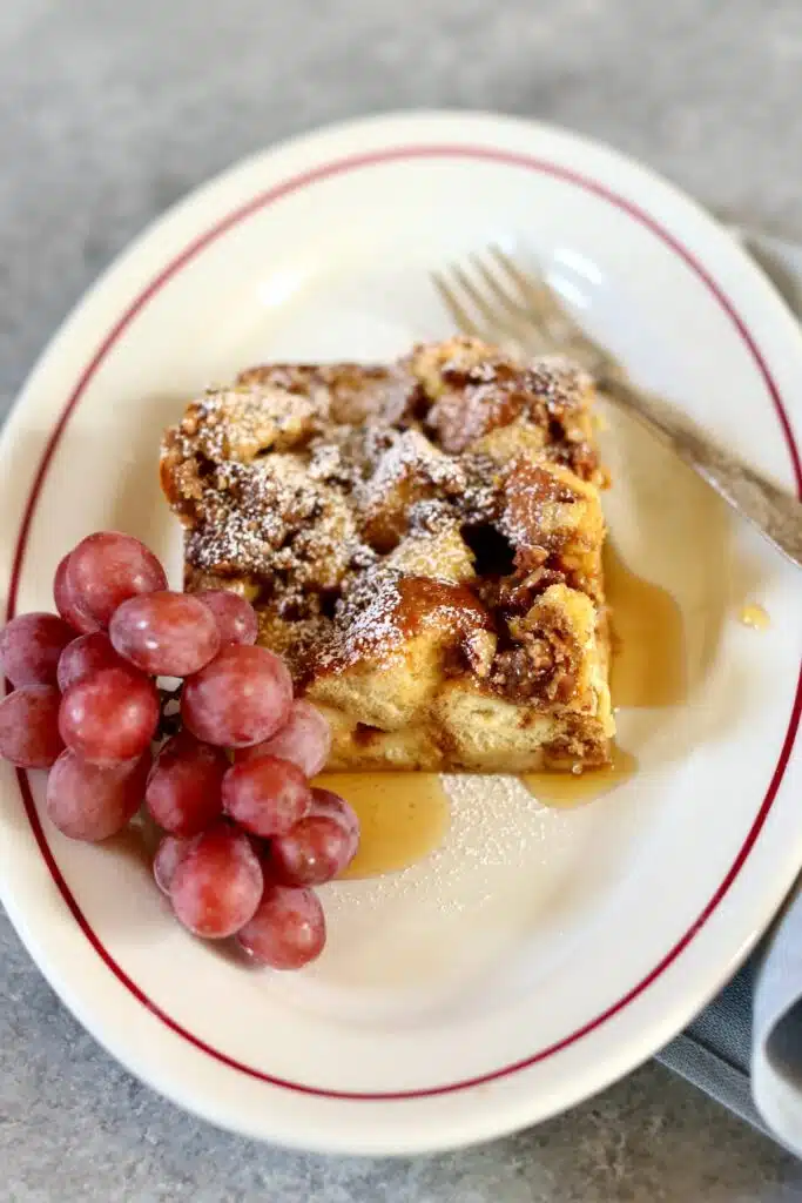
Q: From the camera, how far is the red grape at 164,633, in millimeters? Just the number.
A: 364
